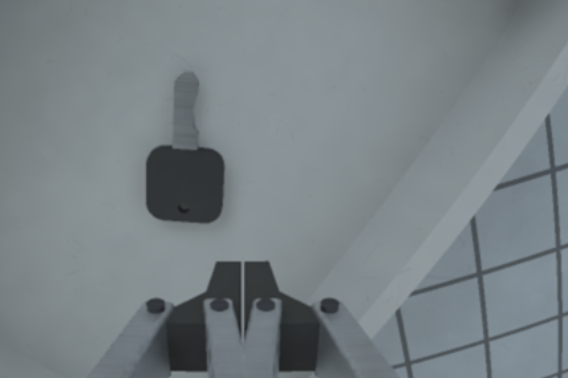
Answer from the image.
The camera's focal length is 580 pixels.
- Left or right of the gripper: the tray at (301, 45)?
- Right
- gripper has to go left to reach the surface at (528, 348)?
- No
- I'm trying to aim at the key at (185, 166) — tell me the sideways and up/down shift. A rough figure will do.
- 2 cm to the left, 2 cm up
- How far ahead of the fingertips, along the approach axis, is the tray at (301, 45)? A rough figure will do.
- ~5 cm
